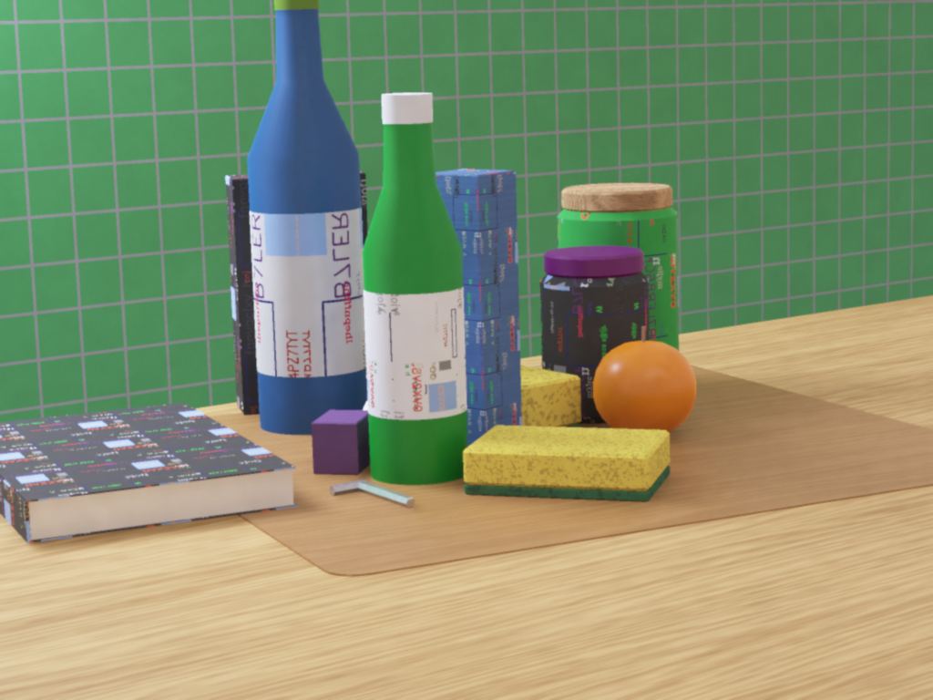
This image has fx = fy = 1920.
### What is the distance between the jar at pixel [590, 311] and the block at pixel [341, 442], measured point to point?
0.21 m

### Work out how far the spot at [835, 515] is from the camera's viewpoint.
1.05 m

### How far is the spot at [521, 517] from where the picture was taken?
1.07 m

### How far away from the viewer does the bottle at pixel [305, 240] sit?
1.28 m

